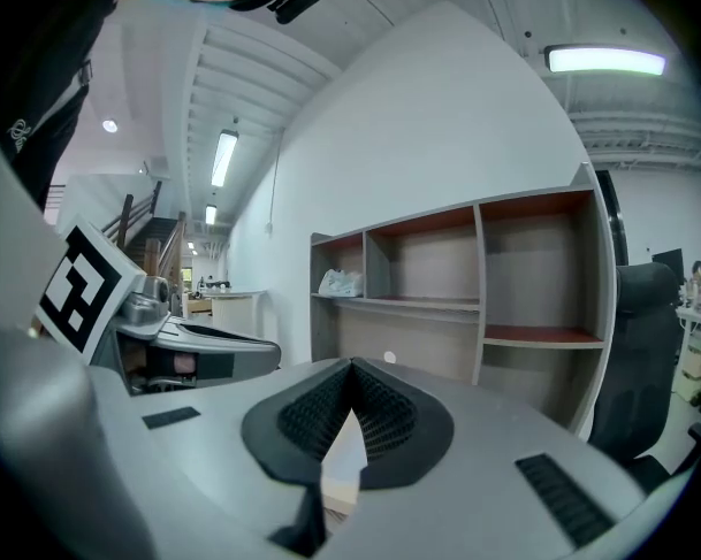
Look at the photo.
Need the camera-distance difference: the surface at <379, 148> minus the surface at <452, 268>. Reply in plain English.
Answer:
The depth of the surface at <379, 148> minus the depth of the surface at <452, 268> comes out to 18.0 cm.
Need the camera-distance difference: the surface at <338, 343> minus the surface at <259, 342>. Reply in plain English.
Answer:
The depth of the surface at <338, 343> minus the depth of the surface at <259, 342> comes out to 65.9 cm.
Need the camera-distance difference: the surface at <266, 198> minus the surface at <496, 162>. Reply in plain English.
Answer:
The depth of the surface at <266, 198> minus the depth of the surface at <496, 162> comes out to 139.2 cm.
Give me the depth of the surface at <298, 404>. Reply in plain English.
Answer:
The range from the camera to the surface at <298, 404> is 6.4 cm.
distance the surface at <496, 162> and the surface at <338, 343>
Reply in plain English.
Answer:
The surface at <496, 162> and the surface at <338, 343> sit about 90.1 cm from each other.
